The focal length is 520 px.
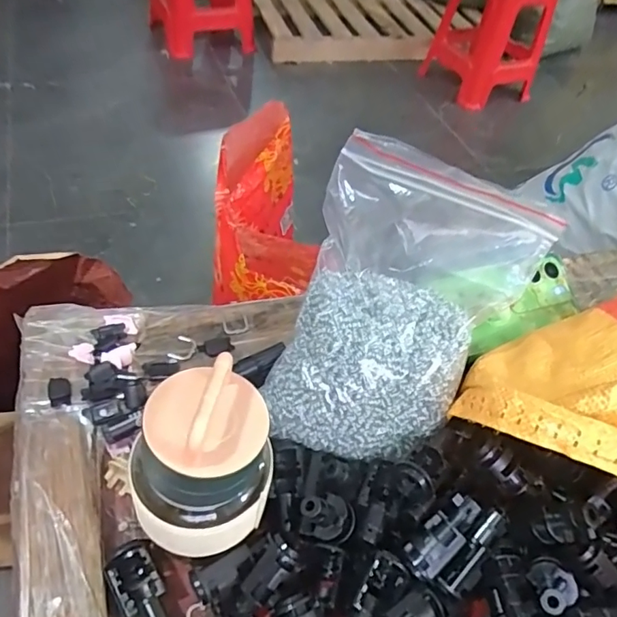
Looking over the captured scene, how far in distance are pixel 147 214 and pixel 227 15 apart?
4.198 ft

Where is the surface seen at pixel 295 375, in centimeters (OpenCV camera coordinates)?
(-0.8, 4.3, 33.0)

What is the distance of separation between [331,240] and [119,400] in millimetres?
180

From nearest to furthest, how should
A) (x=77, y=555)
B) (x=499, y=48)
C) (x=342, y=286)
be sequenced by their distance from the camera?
(x=77, y=555) < (x=342, y=286) < (x=499, y=48)

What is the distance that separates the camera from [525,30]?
240.2 cm

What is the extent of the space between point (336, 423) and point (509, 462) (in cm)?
10.6

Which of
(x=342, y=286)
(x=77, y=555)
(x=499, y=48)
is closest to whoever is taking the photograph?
(x=77, y=555)

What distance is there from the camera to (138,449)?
0.280 m

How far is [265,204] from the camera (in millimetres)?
717

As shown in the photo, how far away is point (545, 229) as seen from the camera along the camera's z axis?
1.130 feet

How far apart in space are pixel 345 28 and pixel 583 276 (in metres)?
2.187

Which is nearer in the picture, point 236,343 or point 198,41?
point 236,343

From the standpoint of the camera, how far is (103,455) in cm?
33.9

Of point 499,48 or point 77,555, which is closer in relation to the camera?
point 77,555

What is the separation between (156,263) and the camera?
1.380 m

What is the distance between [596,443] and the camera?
0.267 meters

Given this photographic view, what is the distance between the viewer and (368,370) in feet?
1.012

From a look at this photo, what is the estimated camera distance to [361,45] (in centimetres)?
221.6

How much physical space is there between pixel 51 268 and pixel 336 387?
1.729 ft

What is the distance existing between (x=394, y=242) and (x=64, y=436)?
9.70 inches

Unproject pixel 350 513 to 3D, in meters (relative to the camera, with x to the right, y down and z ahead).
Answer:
(0.025, 0.125, 0.315)

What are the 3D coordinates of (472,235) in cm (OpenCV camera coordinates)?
(11.0, -4.9, 34.7)
